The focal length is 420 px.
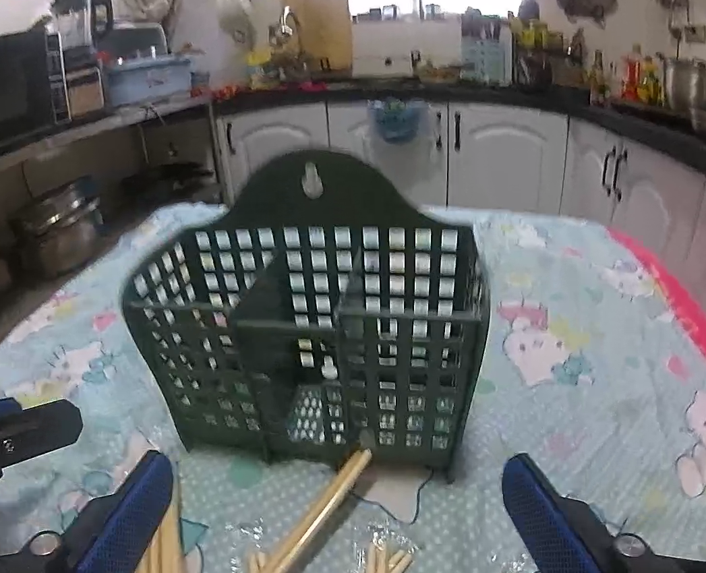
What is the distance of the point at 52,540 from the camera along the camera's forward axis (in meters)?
0.054

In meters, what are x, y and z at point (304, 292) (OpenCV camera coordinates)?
(-0.029, 0.004, 0.251)

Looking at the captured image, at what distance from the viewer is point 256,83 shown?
1772 millimetres

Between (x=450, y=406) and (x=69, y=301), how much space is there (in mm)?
470

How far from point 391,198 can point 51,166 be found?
1.378 m

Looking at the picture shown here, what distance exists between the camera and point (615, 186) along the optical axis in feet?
2.788

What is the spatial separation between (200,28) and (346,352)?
1.874 metres

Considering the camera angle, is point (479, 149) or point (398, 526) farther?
point (479, 149)

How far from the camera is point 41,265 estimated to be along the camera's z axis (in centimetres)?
81.9

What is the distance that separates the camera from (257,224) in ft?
0.780

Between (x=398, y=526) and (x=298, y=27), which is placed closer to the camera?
(x=398, y=526)

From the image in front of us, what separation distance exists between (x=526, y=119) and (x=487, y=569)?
1363 mm

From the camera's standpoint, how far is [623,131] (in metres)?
0.754

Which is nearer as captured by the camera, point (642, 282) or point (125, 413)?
point (125, 413)

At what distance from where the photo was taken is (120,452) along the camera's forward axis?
0.229 m

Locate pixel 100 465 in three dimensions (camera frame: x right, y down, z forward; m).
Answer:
(-0.168, 0.113, 0.218)

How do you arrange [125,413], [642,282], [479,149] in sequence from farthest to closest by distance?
1. [479,149]
2. [642,282]
3. [125,413]

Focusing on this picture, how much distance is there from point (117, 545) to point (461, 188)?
144.3 cm

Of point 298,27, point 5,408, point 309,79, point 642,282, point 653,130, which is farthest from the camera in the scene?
point 309,79

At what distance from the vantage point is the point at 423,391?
0.613 ft

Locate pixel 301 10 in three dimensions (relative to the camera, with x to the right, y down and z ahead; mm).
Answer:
(-222, -1305, 1614)

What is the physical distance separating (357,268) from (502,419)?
0.135 meters

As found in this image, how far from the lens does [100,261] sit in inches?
20.95
